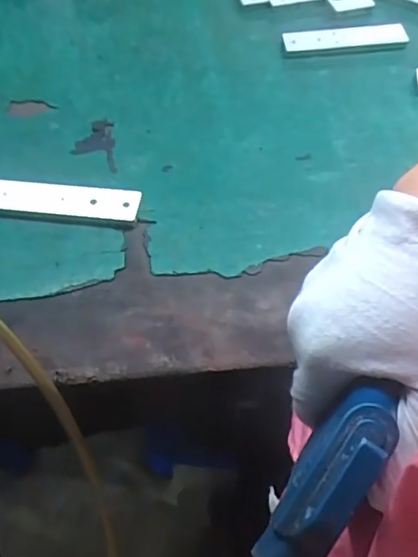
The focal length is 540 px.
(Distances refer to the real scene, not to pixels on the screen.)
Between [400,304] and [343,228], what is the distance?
1.081ft

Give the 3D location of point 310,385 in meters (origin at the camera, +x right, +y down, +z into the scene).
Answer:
(0.041, 0.043, 0.218)

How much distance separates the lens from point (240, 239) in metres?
0.516

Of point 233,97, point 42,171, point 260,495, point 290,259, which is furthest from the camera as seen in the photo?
point 260,495

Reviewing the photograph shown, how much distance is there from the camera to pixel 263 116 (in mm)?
619

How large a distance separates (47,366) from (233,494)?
72.4 cm

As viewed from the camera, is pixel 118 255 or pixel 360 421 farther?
pixel 118 255

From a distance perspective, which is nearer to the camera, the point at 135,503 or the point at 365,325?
the point at 365,325

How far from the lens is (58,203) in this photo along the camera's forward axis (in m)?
0.533

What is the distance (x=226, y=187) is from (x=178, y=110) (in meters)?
0.133

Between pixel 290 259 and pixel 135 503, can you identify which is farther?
pixel 135 503

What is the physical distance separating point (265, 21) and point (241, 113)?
0.176m

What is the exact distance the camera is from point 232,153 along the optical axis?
0.587m

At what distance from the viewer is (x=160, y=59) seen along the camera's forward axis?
2.219 ft

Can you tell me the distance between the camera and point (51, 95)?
0.637m

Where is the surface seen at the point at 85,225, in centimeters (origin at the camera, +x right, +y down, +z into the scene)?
(-11.7, -5.1, 52.1)

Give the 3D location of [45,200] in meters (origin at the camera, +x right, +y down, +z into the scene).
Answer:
(-0.160, -0.077, 0.537)

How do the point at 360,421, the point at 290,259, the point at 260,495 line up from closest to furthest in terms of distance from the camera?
the point at 360,421 < the point at 290,259 < the point at 260,495

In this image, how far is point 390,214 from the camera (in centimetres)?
21.9

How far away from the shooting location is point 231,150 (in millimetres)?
589

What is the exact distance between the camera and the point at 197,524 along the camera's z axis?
1.037 m

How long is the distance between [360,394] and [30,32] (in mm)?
683

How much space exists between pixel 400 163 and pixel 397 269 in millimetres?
393
